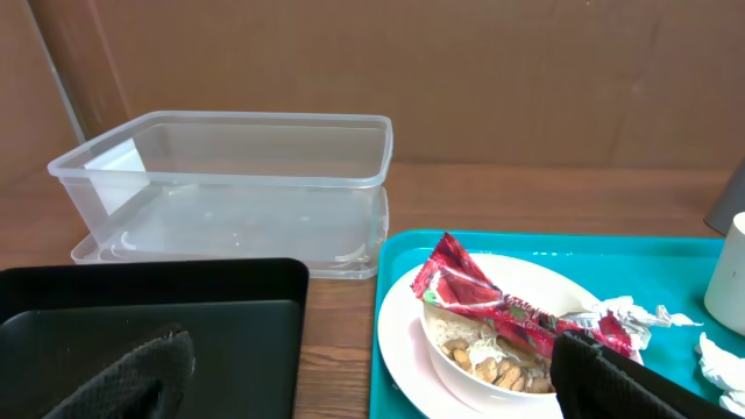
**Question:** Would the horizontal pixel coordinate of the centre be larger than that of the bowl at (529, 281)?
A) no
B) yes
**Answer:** A) no

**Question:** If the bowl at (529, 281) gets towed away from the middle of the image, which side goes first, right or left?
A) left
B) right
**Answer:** B) right

